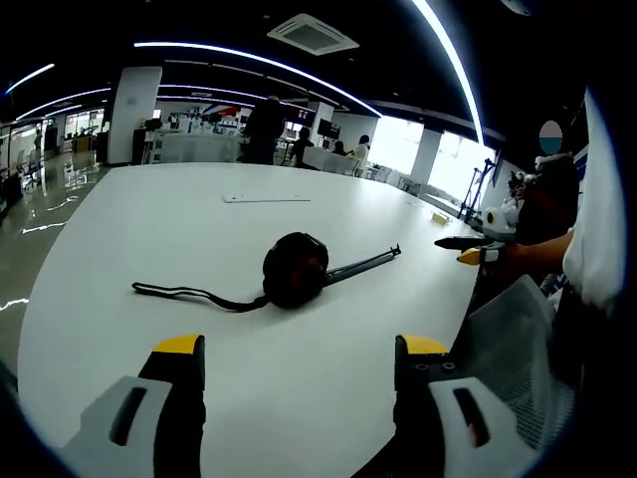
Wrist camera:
Which one is less deep in the scene, the point at (408,229) or the point at (231,101)? The point at (408,229).
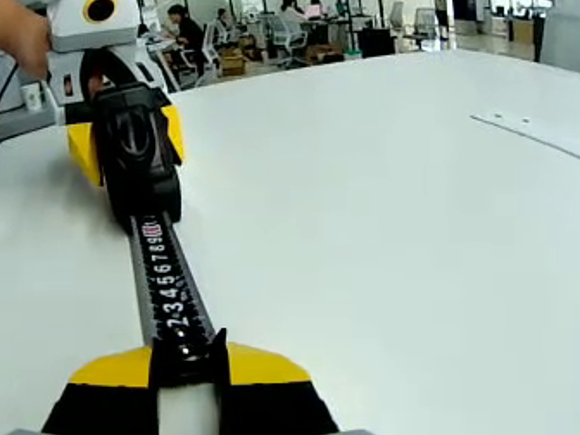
Which one is less deep in the scene, the point at (259,213) or the point at (492,308)? The point at (492,308).
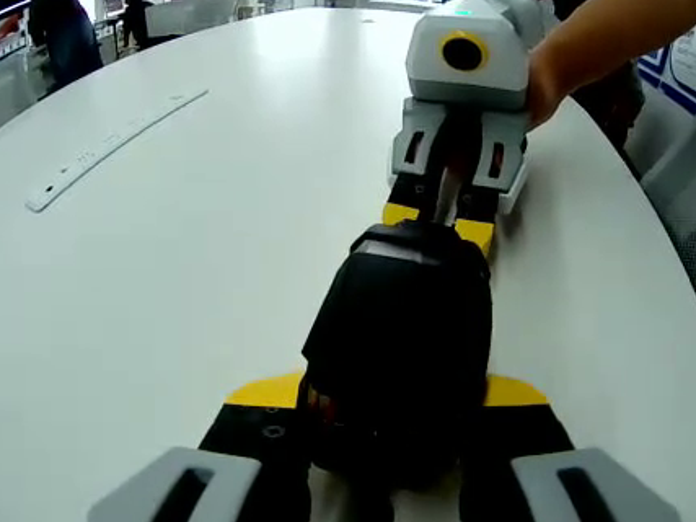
Which one is less deep in the scene, the point at (243,28) or the point at (246,310)? The point at (246,310).
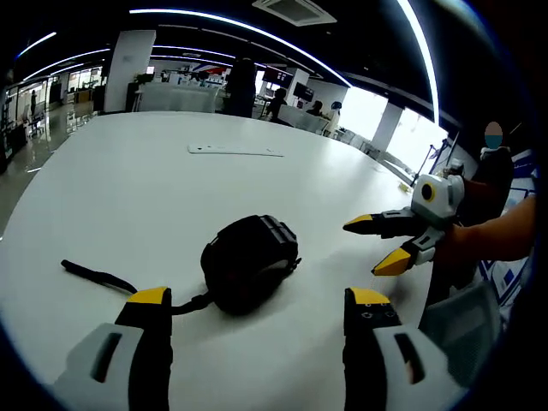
Which one is less deep in the scene, the point at (238,317) or the point at (182,336)? The point at (182,336).
